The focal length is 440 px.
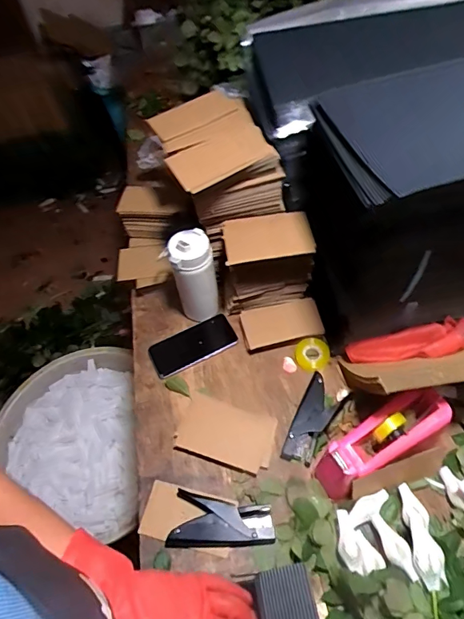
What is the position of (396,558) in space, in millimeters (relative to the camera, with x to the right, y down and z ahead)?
(214, 323, 576)

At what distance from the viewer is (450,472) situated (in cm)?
64.6

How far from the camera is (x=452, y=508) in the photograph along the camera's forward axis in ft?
2.053

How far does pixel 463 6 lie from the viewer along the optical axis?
2.492ft

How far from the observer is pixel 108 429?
1286mm

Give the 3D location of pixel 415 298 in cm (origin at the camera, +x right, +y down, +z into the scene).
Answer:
(27.7, -1.7, 67.0)

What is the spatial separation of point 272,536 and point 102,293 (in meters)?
1.380

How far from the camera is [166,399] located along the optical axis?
781mm

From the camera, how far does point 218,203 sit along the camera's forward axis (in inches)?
28.46

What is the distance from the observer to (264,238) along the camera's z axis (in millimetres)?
738

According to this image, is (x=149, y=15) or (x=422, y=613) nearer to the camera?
(x=422, y=613)

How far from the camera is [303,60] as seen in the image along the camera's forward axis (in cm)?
81.8

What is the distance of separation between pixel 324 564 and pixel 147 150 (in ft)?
2.796

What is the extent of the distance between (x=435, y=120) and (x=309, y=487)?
54.5cm

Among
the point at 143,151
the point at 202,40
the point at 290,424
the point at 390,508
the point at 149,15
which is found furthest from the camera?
the point at 149,15

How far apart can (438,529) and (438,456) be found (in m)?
0.099

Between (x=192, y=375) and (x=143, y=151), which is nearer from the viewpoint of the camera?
(x=192, y=375)

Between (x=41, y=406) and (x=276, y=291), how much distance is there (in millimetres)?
881

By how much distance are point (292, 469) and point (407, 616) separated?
232 mm

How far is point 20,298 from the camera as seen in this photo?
214.5cm

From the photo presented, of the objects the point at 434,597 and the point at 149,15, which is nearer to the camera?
the point at 434,597

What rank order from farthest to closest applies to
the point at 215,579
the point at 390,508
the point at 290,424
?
1. the point at 290,424
2. the point at 390,508
3. the point at 215,579

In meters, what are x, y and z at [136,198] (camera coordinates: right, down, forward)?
(-0.216, -0.252, 1.006)
